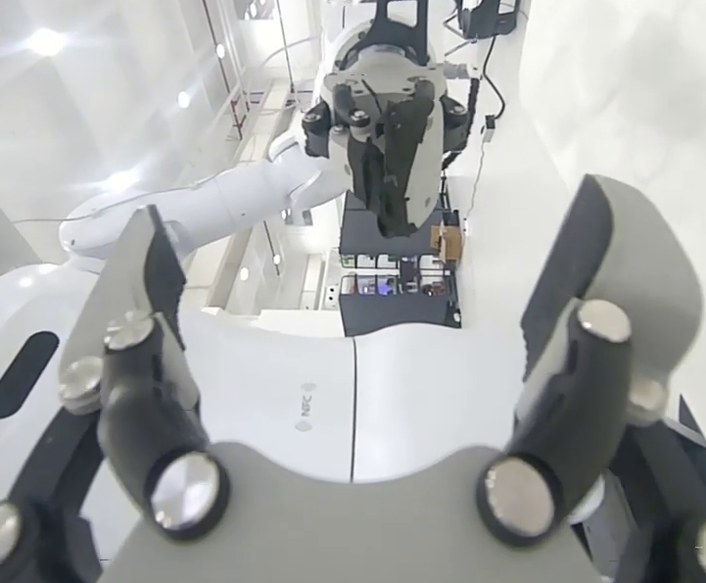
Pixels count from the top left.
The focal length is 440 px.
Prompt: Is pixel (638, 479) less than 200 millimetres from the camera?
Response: yes

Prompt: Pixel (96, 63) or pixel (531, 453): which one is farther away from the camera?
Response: pixel (96, 63)

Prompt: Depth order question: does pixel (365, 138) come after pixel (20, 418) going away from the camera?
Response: no

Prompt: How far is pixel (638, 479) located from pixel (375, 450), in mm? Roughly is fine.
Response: 325

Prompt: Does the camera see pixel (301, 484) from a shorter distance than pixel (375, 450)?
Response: yes

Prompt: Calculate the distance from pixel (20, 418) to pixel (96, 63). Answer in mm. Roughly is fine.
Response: 5655

